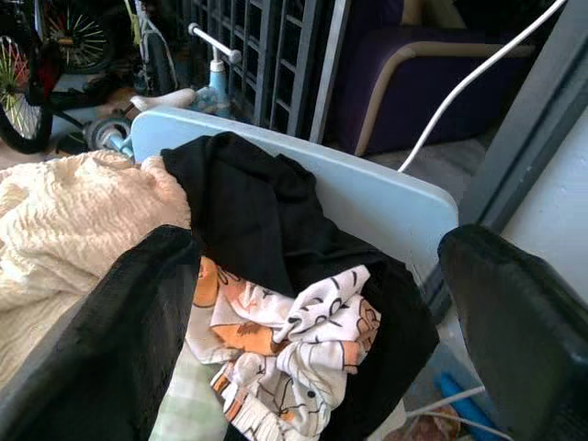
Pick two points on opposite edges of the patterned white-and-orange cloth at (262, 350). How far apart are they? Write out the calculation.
True span: about 11.7 cm
Edges: (190, 347), (365, 356)
Span in pixels = sqrt((365 - 190)^2 + (356 - 347)^2) = 175 px
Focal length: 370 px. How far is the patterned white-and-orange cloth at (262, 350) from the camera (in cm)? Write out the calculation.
Depth = focal length * true span / span in pixels = 370 * 11.7 / 175 = 24.7 cm
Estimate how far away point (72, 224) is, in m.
0.246
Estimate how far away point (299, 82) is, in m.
1.141
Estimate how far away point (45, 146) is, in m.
1.316
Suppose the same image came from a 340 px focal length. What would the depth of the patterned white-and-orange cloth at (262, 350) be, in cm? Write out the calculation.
Depth = focal length * true span / span in pixels = 340 * 11.7 / 175 = 22.7 cm
